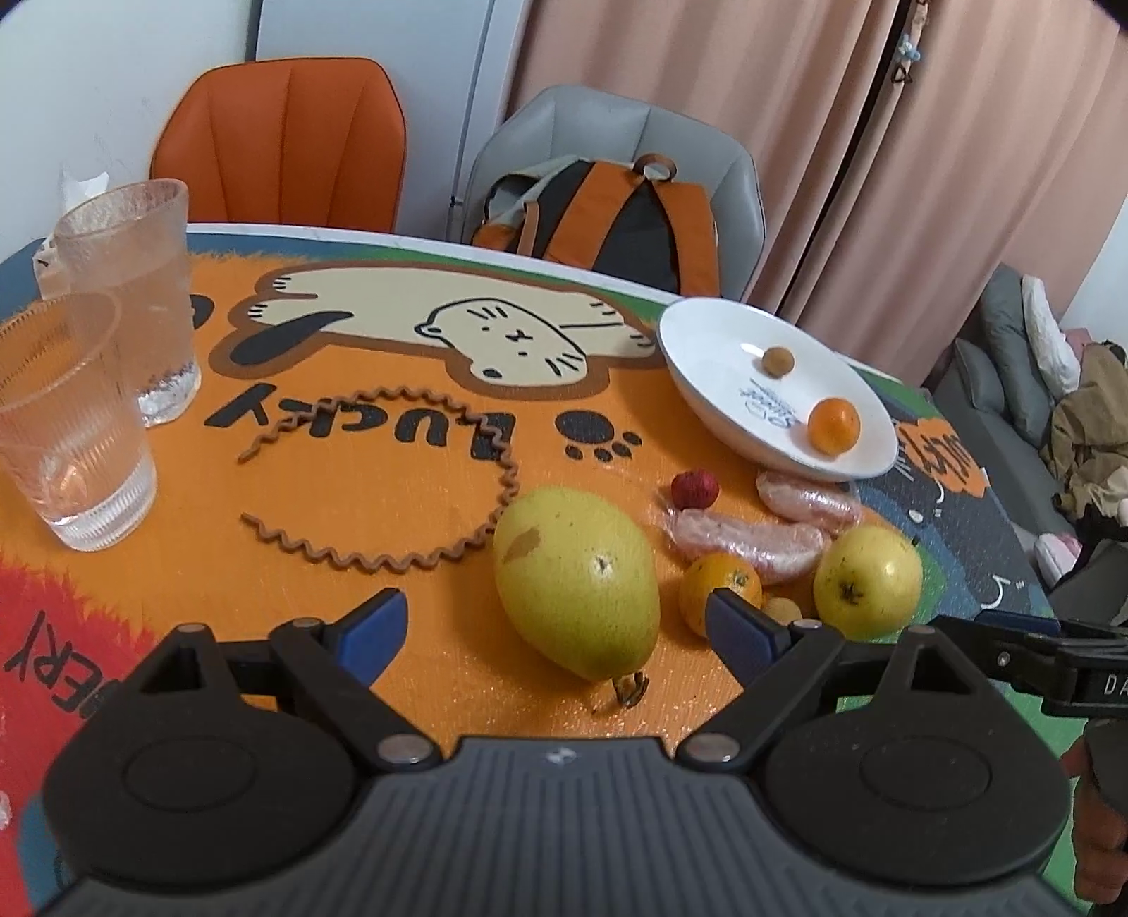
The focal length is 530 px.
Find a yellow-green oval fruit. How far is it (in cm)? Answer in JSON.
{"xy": [579, 578], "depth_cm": 17.9}
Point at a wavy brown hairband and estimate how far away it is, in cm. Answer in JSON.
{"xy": [397, 564], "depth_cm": 22.1}
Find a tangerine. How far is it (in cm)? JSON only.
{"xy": [708, 575], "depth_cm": 22.3}
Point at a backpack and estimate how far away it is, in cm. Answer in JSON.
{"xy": [605, 211], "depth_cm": 67.8}
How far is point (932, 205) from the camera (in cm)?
125.0
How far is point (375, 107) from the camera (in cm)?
73.4
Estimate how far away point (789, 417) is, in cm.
38.2
